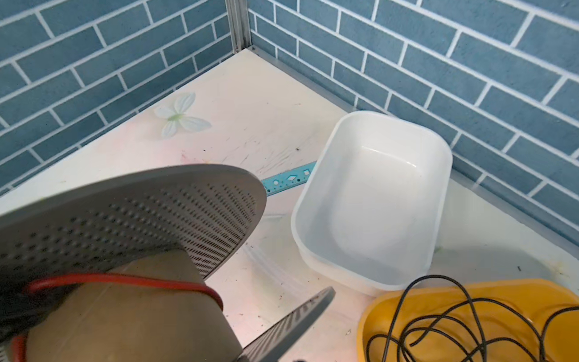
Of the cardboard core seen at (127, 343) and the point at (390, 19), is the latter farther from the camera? yes
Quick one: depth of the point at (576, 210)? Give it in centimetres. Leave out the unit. 40.8
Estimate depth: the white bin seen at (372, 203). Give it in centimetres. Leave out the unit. 44.8
